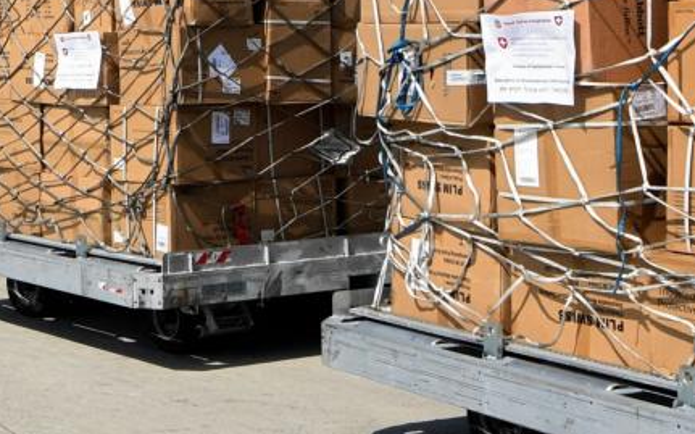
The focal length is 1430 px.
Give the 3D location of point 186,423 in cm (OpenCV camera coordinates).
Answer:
(-89, 114, 794)

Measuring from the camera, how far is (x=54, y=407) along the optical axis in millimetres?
8268

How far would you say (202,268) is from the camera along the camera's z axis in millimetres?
9258

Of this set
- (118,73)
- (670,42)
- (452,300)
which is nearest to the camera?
(670,42)

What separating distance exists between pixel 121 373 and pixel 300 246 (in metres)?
1.48

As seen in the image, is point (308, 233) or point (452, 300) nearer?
point (452, 300)

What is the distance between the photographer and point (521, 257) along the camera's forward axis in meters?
6.52

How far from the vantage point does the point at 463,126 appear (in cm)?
669

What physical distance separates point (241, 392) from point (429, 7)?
118 inches

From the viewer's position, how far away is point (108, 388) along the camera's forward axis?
8.83 metres

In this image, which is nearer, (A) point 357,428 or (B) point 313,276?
(A) point 357,428

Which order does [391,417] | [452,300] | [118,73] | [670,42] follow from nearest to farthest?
[670,42]
[452,300]
[391,417]
[118,73]

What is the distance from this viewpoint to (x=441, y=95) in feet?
22.3

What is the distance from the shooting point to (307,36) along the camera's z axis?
9.63m

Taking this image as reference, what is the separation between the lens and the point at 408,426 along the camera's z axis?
7999 mm

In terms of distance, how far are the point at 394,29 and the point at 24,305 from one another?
17.1 feet

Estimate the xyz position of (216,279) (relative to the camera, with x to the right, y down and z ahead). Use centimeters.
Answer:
(-85, 41, 929)

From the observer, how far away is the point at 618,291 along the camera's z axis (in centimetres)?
600

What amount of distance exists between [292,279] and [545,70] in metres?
3.85

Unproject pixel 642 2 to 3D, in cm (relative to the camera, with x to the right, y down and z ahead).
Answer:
(121, -88, 597)

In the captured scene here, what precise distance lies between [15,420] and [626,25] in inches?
160

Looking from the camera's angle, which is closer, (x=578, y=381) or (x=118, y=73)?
(x=578, y=381)

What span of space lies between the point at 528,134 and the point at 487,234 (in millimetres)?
558
